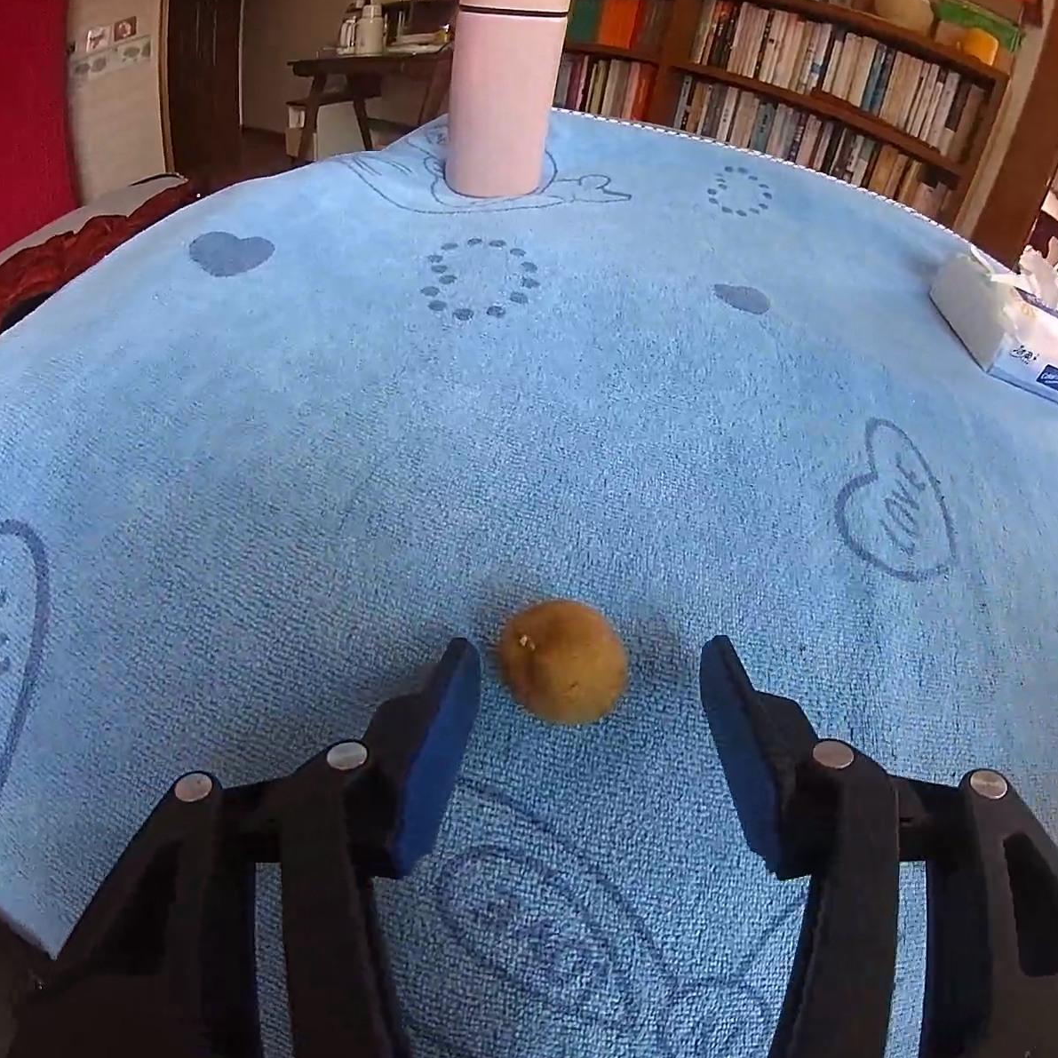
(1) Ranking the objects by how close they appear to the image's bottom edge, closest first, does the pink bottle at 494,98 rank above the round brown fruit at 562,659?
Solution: no
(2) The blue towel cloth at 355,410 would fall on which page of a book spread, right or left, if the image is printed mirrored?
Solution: right
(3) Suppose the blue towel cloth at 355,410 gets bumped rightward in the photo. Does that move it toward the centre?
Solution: yes
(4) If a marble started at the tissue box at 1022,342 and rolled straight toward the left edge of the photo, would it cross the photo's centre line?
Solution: yes
